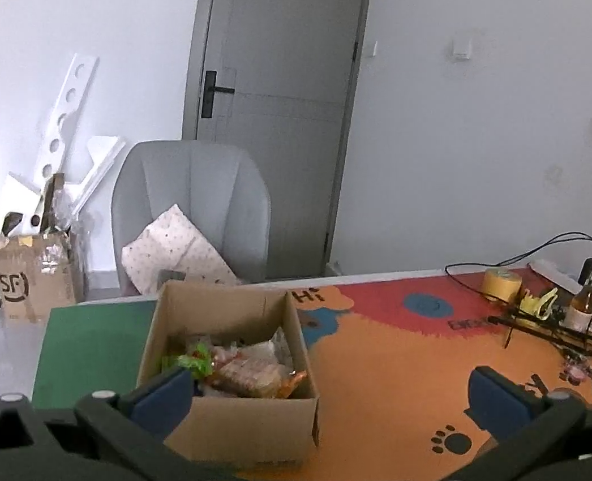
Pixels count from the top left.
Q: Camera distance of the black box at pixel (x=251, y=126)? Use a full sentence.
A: I don't see the black box anywhere in the frame.
Q: Locate a cardboard box with one point.
A: (x=245, y=426)
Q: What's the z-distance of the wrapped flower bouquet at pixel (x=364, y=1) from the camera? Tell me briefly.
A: There isn't a wrapped flower bouquet in this view.
Q: What distance separates point (x=10, y=165) from the camera? Tell me briefly.
A: The depth of point (x=10, y=165) is 1.67 m.
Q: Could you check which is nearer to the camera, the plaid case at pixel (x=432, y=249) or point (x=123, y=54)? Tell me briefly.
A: There isn't a plaid case in this view.
Q: Point (x=253, y=209): more than 2.8 m from the lens or not?
A: no
